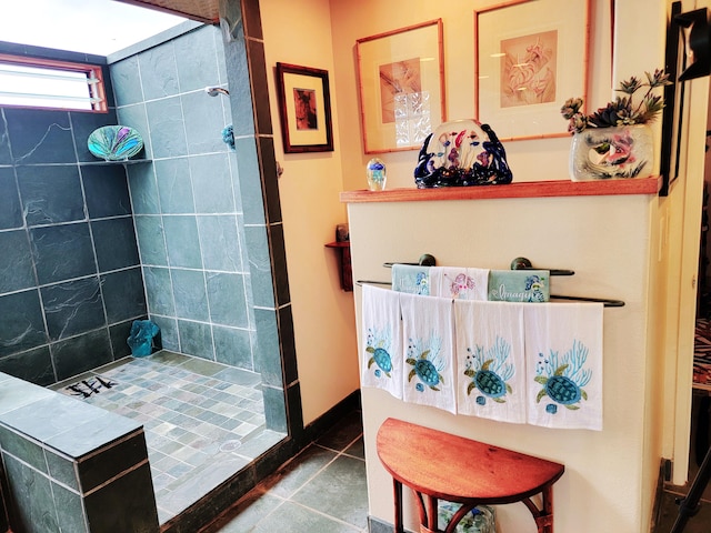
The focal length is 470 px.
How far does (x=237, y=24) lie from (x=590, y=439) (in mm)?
2001

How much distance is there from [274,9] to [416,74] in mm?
701

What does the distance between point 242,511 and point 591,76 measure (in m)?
2.25

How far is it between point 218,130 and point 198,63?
17.2 inches

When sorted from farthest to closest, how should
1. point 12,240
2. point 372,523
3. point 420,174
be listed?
point 12,240
point 372,523
point 420,174

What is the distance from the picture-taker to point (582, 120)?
1.18 meters

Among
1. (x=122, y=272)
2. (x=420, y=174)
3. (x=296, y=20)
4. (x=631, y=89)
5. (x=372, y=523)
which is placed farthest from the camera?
(x=122, y=272)

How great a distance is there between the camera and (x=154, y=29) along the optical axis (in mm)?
3025

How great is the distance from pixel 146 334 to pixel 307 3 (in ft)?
8.74

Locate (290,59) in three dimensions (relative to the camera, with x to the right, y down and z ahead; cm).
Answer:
(-31, -97, 222)

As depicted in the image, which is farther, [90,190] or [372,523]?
[90,190]

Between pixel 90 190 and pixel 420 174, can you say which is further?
pixel 90 190

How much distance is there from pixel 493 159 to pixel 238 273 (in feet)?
7.08

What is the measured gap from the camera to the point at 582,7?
5.78 ft

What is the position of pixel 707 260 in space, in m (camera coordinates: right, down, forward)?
(2.55, -0.04, 3.42)

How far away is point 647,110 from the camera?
3.76 ft

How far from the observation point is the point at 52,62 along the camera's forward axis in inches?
126

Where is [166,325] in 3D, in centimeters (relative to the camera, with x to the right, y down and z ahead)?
(-147, 46, 366)

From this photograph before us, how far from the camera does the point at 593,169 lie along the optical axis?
1183mm

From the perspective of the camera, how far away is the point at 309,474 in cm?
221

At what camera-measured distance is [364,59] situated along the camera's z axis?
234 cm

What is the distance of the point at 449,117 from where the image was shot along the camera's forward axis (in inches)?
84.9

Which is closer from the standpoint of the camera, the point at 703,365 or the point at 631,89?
the point at 631,89
